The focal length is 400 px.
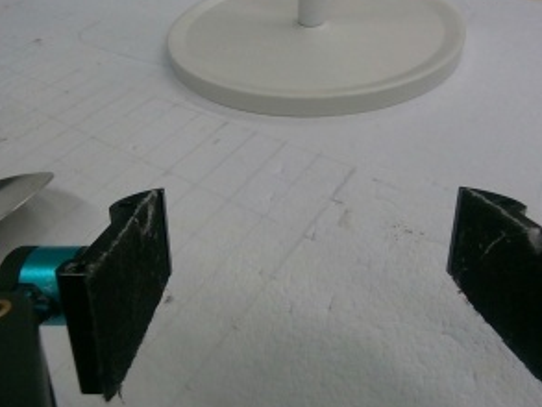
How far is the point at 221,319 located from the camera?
140 mm

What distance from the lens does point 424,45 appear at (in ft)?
0.823

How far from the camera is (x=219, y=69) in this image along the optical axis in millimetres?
245

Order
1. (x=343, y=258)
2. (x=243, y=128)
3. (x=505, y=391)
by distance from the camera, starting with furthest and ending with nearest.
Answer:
(x=243, y=128), (x=343, y=258), (x=505, y=391)

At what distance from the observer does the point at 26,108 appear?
0.249 meters

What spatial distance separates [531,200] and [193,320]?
0.147 m

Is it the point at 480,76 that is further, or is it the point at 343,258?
the point at 480,76

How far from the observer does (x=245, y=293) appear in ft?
0.481

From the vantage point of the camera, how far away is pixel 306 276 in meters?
0.150

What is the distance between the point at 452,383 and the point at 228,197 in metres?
0.112

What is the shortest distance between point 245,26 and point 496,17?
0.190 m

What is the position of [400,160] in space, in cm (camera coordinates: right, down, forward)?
(6.2, -2.1, 19.3)

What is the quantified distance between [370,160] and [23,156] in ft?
0.601

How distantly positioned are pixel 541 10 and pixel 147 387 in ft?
1.207

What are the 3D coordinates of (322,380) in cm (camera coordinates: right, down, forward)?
(1.6, 5.4, 12.4)

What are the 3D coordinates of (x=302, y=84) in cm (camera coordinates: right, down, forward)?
(1.8, -6.8, 22.7)

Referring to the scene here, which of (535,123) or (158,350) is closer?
(158,350)

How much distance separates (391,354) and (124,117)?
0.190 meters

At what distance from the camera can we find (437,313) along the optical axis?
0.137 meters

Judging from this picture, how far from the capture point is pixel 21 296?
66mm

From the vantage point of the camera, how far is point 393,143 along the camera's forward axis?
0.202 metres

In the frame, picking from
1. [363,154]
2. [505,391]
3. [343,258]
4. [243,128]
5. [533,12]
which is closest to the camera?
[505,391]
